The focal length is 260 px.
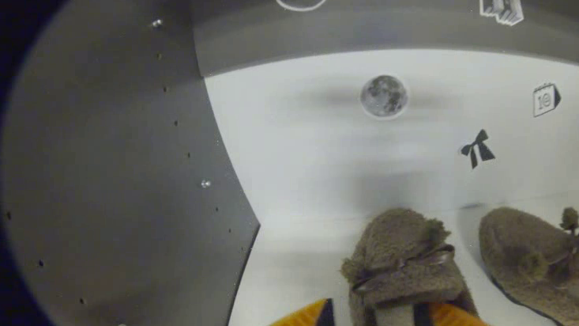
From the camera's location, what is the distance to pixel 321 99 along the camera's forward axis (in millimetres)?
213

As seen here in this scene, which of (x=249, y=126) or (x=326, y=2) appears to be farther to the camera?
(x=249, y=126)

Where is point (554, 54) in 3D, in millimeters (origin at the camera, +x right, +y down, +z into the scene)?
(237, -131, 117)

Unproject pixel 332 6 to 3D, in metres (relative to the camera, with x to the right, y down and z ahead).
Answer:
(0.022, -0.141, 0.164)

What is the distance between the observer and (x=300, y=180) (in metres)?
0.269

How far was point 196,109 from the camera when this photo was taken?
0.709 ft

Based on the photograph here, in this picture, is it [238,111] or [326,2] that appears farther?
[238,111]

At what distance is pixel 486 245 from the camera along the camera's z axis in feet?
0.527

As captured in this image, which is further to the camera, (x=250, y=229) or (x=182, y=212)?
(x=250, y=229)

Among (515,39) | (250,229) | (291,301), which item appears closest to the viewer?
(515,39)

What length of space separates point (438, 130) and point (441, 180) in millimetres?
68

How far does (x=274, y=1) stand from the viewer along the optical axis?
17.1 cm

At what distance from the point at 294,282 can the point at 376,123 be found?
0.648 ft

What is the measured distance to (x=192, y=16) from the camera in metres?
0.186

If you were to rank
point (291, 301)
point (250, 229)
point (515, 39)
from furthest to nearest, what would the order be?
point (250, 229) > point (291, 301) > point (515, 39)

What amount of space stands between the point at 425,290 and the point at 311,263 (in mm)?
162

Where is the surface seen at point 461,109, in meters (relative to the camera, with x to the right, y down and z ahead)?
(0.152, -0.058, 0.185)

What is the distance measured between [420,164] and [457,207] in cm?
9.3

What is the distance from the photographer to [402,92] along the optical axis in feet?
0.632

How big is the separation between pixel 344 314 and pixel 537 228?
0.196 metres

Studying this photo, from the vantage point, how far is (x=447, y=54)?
162 millimetres

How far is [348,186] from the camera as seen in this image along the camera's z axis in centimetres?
26.1

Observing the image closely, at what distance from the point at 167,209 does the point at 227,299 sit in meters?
0.123
